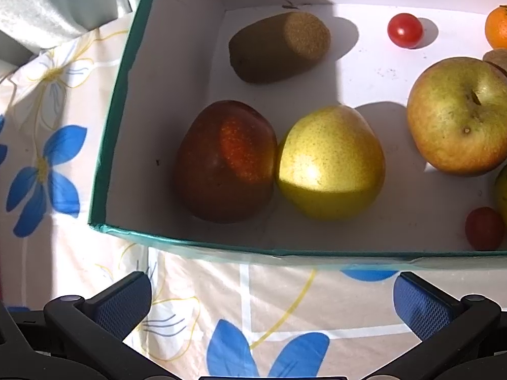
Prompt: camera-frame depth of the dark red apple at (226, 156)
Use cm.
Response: About 18.9 cm.

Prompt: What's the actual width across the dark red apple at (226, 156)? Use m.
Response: About 0.052 m.

